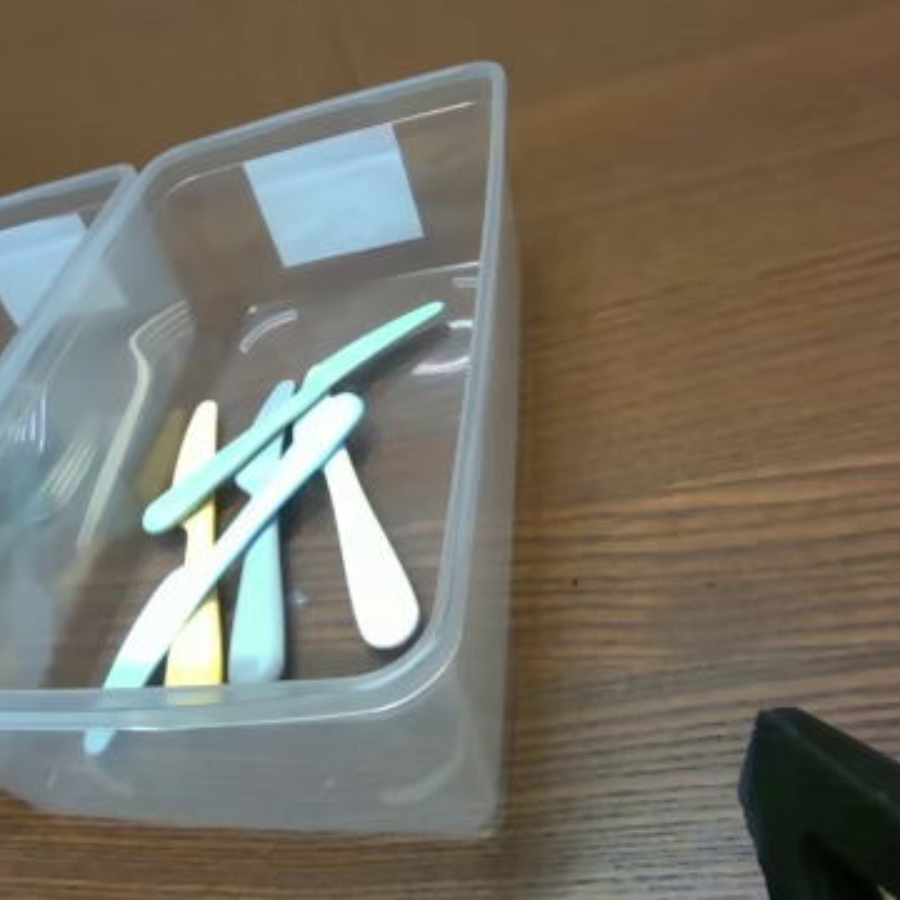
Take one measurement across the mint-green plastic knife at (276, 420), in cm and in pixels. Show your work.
Actual size ≈ 16.1 cm
Edge pixels: (146, 526), (413, 311)
Size in pixels = √((413 - 146)² + (526 - 311)²) = 343 px
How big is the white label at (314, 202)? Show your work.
Actual size ≈ 7.8 cm
Edge pixels: (265, 216), (405, 179)
Size in pixels = √((405 - 265)² + (216 - 179)²) = 145 px
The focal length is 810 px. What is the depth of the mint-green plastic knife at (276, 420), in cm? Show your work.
Depth = focal length × actual size / size in pixels = 810 × 16.1 / 343 = 38.0 cm
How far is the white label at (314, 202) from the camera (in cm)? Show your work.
Depth = focal length × actual size / size in pixels = 810 × 7.8 / 145 = 43.6 cm
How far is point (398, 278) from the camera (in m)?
0.44
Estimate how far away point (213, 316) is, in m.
0.47
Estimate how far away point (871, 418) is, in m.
0.28
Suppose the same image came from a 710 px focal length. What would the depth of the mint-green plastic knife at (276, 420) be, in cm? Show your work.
Depth = focal length × actual size / size in pixels = 710 × 16.1 / 343 = 33.3 cm
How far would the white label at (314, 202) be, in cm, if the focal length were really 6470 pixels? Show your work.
Depth = focal length × actual size / size in pixels = 6470 × 7.8 / 145 = 348.0 cm
